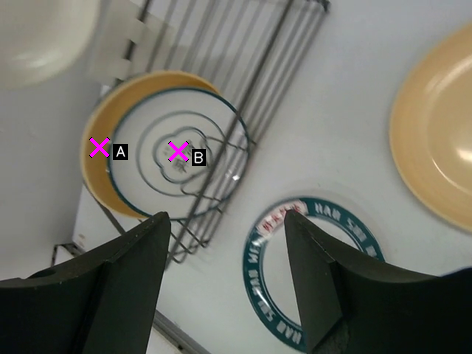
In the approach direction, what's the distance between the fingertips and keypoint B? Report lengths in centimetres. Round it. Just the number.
19
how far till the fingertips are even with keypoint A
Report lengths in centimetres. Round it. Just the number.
15
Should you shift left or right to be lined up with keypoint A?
left
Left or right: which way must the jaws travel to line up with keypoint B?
left
